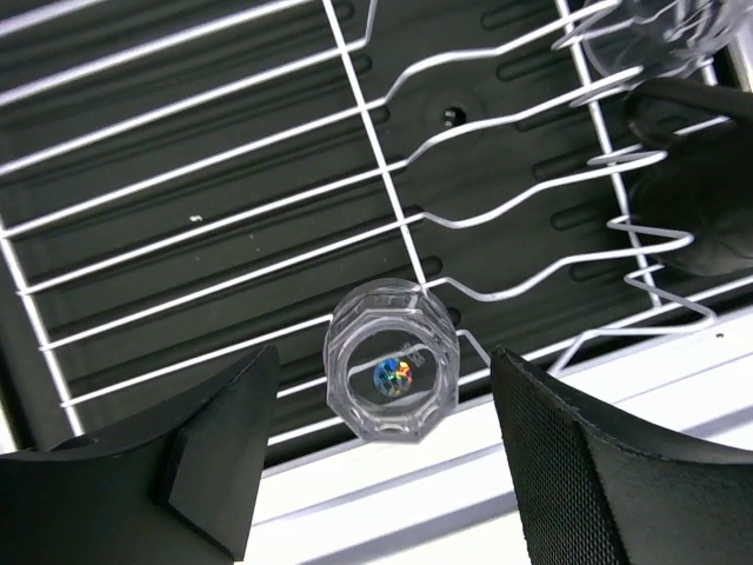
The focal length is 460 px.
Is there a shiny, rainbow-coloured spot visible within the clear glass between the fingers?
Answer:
Yes, there is.
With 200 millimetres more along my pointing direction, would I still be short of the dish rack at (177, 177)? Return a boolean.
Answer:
false
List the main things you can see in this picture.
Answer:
Wire rack, clear glasses, dark mug-like object, gripper fingers
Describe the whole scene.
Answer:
A gripper's two black fingers are on either side of a clear faceted glass at a pale wire rack above a dark surface. Another clear glass-like item and a dark object with a handle are at the right side. A white edge runs along the bottom of the rack.
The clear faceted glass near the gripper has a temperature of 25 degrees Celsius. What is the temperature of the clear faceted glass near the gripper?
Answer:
Its temperature is 25 degrees Celsius.
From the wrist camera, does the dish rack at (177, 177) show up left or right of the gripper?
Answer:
left
